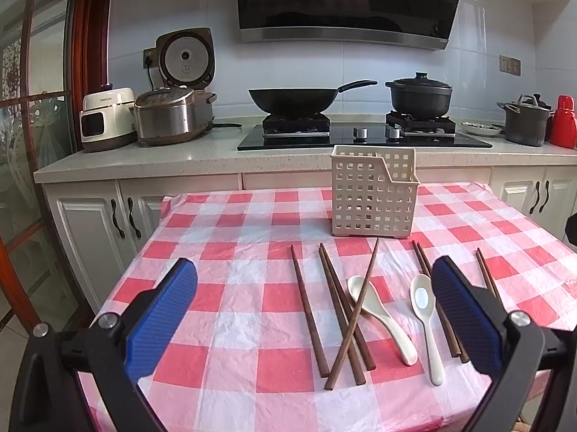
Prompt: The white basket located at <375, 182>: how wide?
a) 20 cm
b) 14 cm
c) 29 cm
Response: b)

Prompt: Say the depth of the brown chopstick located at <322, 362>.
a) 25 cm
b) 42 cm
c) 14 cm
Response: a)

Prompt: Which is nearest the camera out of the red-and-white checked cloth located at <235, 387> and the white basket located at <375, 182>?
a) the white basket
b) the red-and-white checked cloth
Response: b)

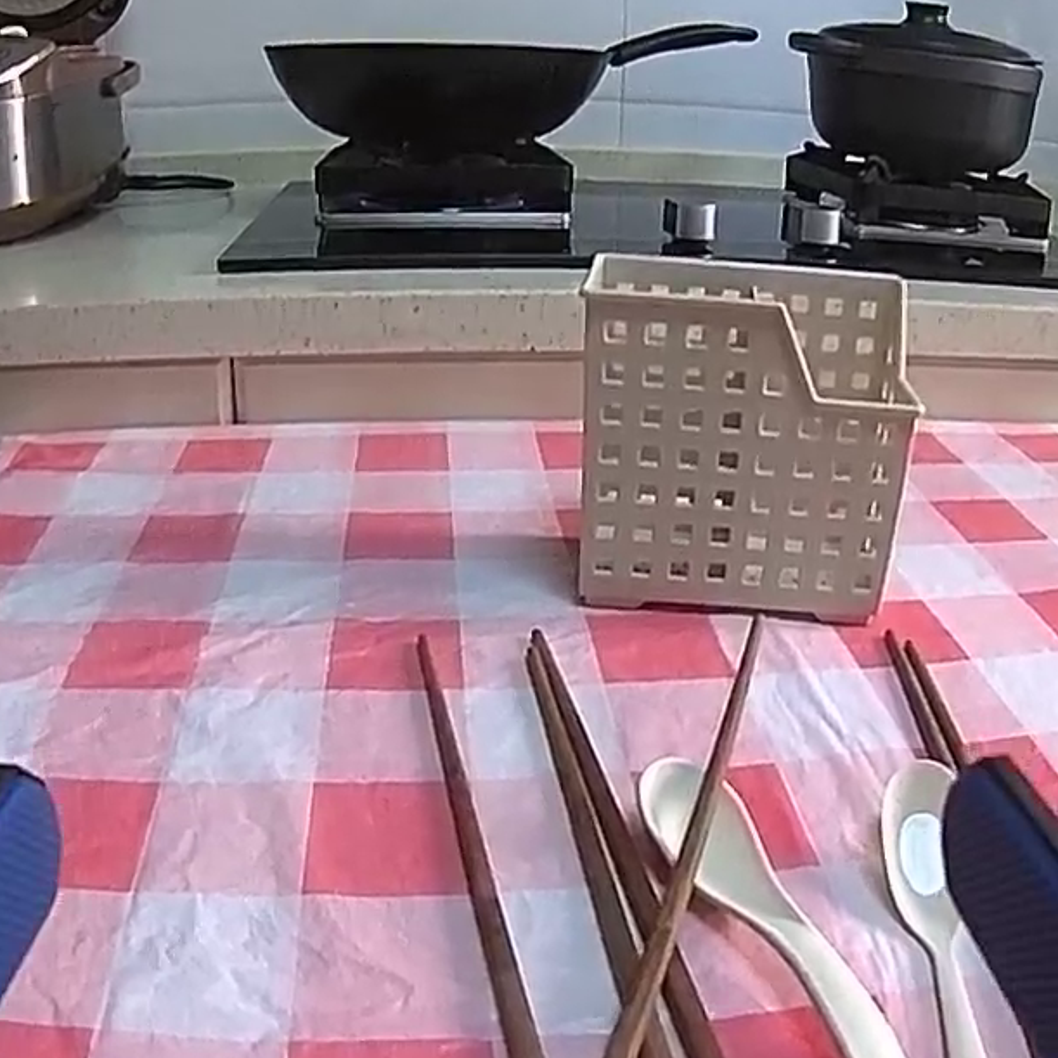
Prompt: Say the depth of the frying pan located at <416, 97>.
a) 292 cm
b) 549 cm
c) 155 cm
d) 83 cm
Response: d)

